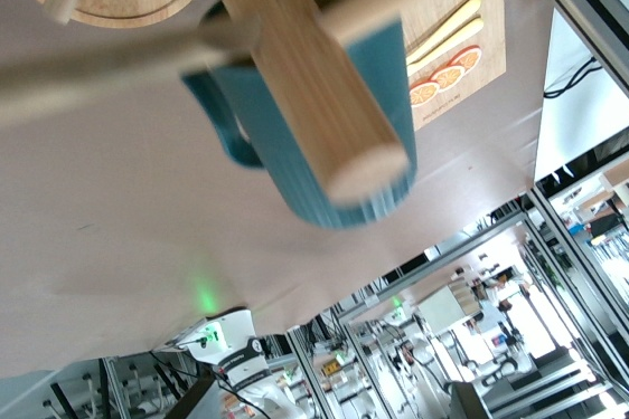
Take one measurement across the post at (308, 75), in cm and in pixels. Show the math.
True size ≈ 2.3 cm
Opposite edges: (272, 95), (347, 55)
Apparent size = √((347 − 272)² + (95 − 55)²) = 85 px
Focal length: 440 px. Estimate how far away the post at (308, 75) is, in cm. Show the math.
Distance = focal length × true size / apparent size = 440 × 2.3 / 85 = 11.9 cm
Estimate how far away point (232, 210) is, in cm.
71.2
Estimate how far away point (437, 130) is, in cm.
81.1
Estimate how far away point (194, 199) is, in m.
0.63
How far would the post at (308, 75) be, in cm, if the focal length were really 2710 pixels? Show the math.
Distance = focal length × true size / apparent size = 2710 × 2.3 / 85 = 73.3 cm
